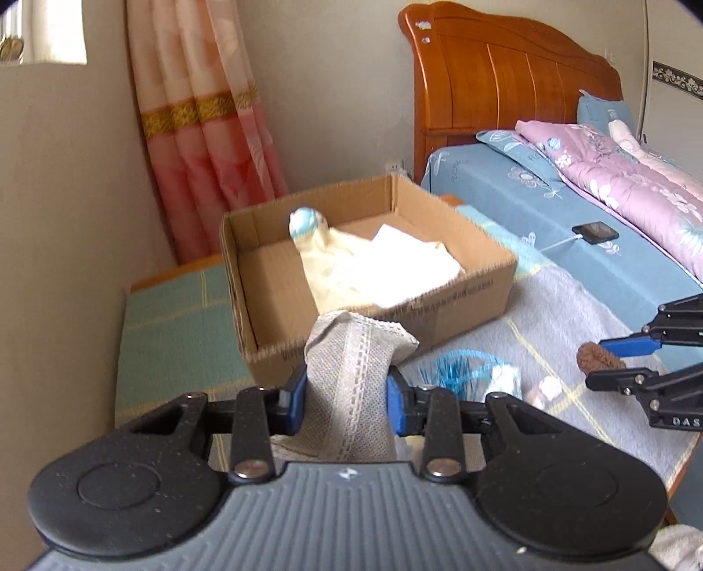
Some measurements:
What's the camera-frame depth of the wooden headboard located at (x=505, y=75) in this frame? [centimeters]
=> 102.0
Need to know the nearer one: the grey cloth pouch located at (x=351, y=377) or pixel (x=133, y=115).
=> grey cloth pouch located at (x=351, y=377)
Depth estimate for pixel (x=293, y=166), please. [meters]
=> 1.138
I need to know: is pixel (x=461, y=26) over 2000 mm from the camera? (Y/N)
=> N
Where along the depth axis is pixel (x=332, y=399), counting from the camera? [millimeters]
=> 130
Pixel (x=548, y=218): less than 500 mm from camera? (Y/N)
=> N
